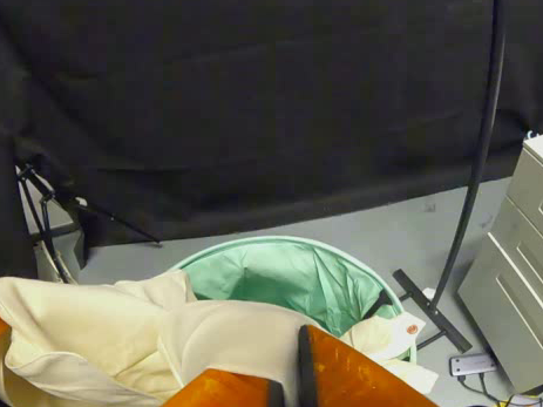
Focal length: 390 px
- sensor-to-point at (223, 13) distance (meters): 0.722
- farther item, the point at (176, 198) vs the point at (396, 102): point at (176, 198)
- range to the point at (460, 263) (meters): 1.055
- sensor-to-point at (275, 59) distance (meters): 0.826
- viewer distance to the point at (290, 133) (meters): 0.997
